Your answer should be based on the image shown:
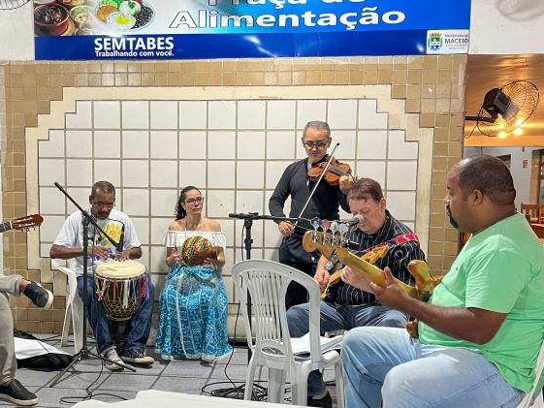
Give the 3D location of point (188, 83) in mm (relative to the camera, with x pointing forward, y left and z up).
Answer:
(4662, 670, 958)

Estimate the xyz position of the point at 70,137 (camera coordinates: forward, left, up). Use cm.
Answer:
(468, 166, 55)

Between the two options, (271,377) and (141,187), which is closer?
(271,377)

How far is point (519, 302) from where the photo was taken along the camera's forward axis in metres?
1.99

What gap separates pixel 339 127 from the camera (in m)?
4.63

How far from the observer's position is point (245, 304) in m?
2.97

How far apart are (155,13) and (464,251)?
134 inches

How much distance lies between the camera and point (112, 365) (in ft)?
12.4

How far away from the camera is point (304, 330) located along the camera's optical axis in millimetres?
3004

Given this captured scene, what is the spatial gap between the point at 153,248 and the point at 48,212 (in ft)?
3.07

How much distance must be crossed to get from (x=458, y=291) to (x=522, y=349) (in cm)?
27

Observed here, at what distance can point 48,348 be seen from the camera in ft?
13.3

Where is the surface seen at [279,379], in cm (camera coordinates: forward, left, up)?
(284, -4, -87)

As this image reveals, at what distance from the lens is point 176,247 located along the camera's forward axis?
428 centimetres

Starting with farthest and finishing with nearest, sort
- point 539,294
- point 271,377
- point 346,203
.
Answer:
point 346,203
point 271,377
point 539,294

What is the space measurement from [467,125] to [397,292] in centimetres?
817

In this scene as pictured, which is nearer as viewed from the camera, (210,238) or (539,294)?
(539,294)

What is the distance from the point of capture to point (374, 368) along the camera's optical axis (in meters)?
2.28

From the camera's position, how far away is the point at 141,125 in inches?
184

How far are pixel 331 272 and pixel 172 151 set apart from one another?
78.9 inches

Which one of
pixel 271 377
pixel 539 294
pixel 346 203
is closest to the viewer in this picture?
pixel 539 294

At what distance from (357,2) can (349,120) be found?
2.89 feet

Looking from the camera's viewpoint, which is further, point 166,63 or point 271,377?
point 166,63
